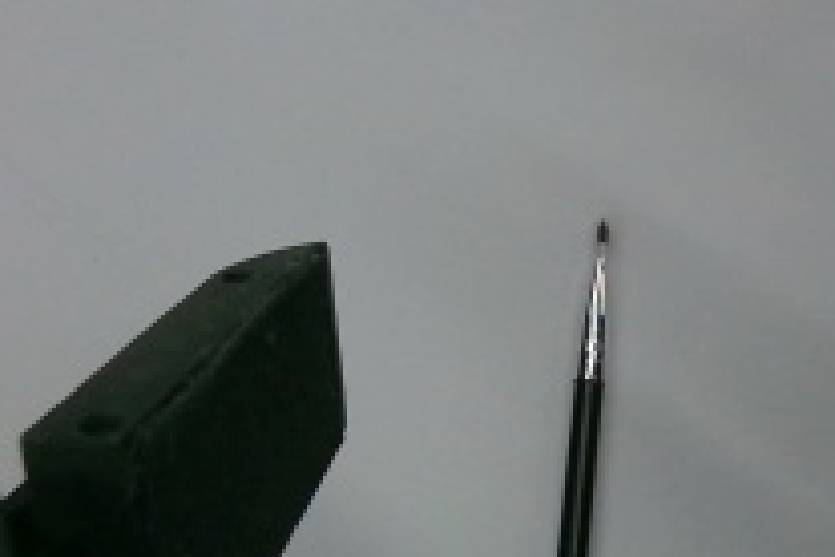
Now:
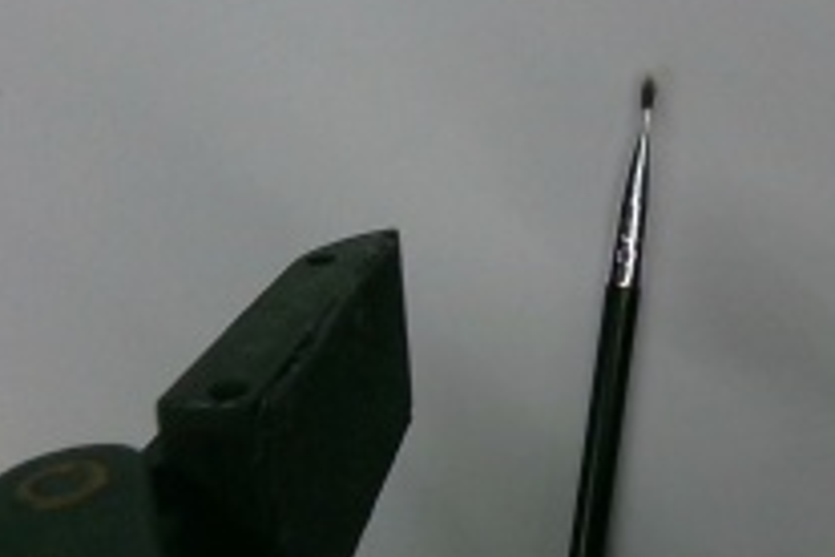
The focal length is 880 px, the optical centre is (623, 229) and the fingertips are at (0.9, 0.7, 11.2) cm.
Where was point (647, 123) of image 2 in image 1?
[603, 254]
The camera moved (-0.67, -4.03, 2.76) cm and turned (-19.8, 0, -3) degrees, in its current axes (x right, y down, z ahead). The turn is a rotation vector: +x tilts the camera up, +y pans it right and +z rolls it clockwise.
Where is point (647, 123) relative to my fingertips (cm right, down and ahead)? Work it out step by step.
In image 1: (603, 254)
Lens distortion: small
With the camera's turn undone = (603, 254) rotated by (19.8, 0, 3) degrees = (609, -61)
Disparity in y = -61 - 123 = -184 px
Pixels from centre = -61 - 229 = -290 px
Depth = (focal length · move down - pixels from centre · move ahead) / disparity = (880 · (-4.03) - (-290) · 2.76) / (-184) = (-3546.4 - (-800.4)) / (-184) = -2746 / (-184) = 14.9 cm
Right of the camera = (x - centre x) · depth / focal length = (647 - 623) · 14.9 / 880 = 0.4 cm
Down from the camera = (y - centre y) · depth / focal length = (123 - 229) · 14.9 / 880 = -1.8 cm
From the fingertips = (right, down, depth) - fingertips = (0.4, -1.8, 14.9) - (0.9, 0.7, 11.2) = (-0.5, -2.5, 3.7) cm
Between the fingers? no
